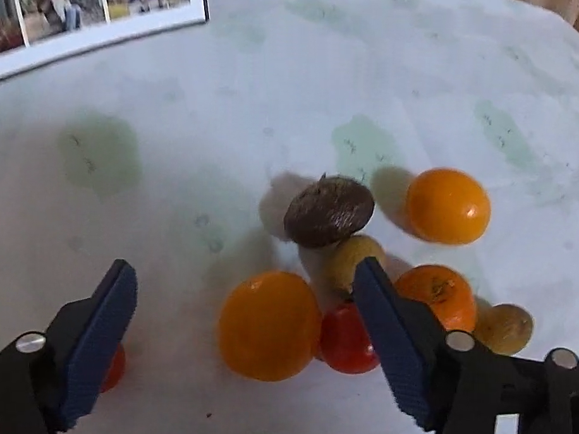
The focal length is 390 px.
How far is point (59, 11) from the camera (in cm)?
24.7
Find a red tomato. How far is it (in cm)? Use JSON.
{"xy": [345, 346], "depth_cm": 12.3}
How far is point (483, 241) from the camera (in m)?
0.178
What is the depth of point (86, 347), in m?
0.074
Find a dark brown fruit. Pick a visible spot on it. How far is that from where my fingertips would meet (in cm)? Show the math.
Where the fingertips would meet: pixel (244, 264), depth ~ 13.1 cm
Dark brown fruit: pixel (331, 209), depth ~ 15.3 cm
Ahead = object depth - fingertip depth = 15.3 - 13.1 = 2.2 cm
Right of the fingertips ~ 3.5 cm
Down from the fingertips ~ -1.6 cm
Total distance = sqrt(ahead**2 + right**2 + down**2) = sqrt(2.2**2 + 3.5**2 + (-1.6)**2) = 4.4 cm
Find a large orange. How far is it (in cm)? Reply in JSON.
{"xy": [268, 326], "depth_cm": 12.0}
